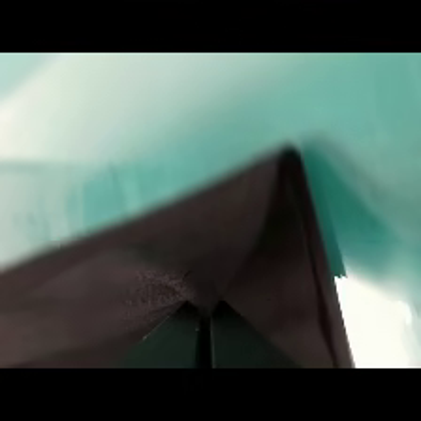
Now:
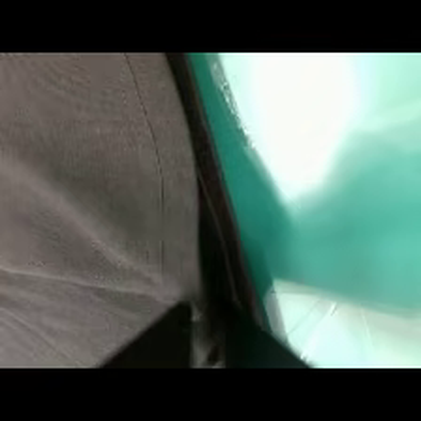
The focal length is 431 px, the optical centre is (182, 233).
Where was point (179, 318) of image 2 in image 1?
on the gripper
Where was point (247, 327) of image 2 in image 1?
on the gripper
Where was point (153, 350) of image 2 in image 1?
on the gripper
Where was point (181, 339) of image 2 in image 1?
on the gripper
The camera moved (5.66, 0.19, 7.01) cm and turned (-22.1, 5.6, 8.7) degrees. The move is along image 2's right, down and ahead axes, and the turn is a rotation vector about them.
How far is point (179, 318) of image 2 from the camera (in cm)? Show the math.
Match in image 1: it moves with the camera, so can't triangulate
Depth by eye ≈ 13.6 cm
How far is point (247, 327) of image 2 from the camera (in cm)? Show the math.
Match in image 1: it moves with the camera, so can't triangulate
Depth by eye ≈ 12.7 cm
